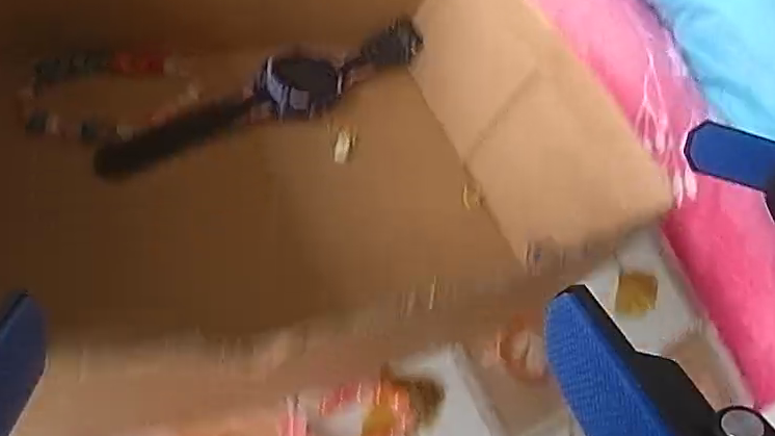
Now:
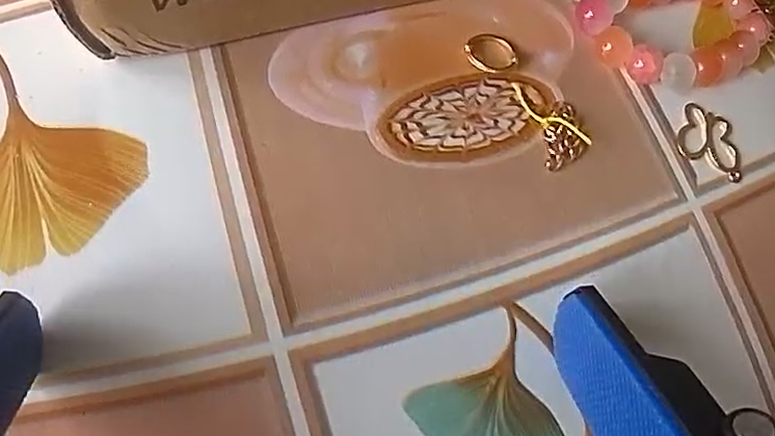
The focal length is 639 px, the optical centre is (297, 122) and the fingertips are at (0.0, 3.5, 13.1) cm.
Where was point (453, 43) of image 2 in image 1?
out of view
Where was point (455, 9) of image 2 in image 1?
[213, 423]
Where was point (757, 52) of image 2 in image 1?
[407, 430]
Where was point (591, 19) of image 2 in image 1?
[294, 431]
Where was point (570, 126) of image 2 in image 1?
out of view
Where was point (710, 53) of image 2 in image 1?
out of view
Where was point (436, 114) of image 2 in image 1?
out of view
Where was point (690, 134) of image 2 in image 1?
out of view
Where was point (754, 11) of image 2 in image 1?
[410, 403]
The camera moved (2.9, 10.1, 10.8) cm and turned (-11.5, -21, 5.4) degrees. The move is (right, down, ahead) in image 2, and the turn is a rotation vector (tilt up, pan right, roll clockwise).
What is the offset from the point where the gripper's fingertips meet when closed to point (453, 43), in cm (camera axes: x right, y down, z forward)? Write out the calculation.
Same point in image 1: out of view, so can't triangulate
Depth by eye ≈ 14.8 cm
Right of the camera = (x − centre x) × depth / focal length = (453 − 297) × 14.8 / 639 = 3.6 cm
Down from the camera = (y − centre y) × depth / focal length = (43 − 122) × 14.8 / 639 = -1.8 cm
From the fingertips = (right, down, depth) − fingertips = (3.6, -1.8, 14.8) − (0.0, 3.5, 13.1) = (3.6, -5.3, 1.7) cm
If I closed now, would that point be between the fingertips? no
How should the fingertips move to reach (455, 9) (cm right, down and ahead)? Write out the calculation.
Same point in image 1: (213, 423)
Lens distortion: too large to triangulate
Depth by eye ≈ 15.3 cm
Right of the camera ≈ 3.9 cm
Down from the camera ≈ -2.8 cm
From the fingertips = (right, down, depth) − fingertips = (3.9, -2.8, 15.3) − (0.0, 3.5, 13.1) = (3.9, -6.3, 2.2) cm
If I closed now, would that point be between the fingertips? no
